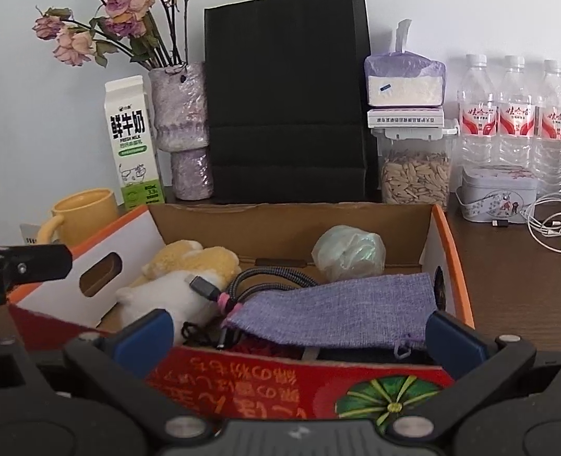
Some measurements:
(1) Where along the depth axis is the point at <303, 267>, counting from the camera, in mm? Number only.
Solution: 408
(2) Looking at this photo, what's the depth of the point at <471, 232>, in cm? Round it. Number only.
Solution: 45
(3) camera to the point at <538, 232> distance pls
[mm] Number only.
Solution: 416
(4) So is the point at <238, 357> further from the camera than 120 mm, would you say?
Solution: yes
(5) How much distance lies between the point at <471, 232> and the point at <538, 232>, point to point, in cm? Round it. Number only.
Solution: 9
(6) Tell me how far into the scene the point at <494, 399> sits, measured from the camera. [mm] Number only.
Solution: 64
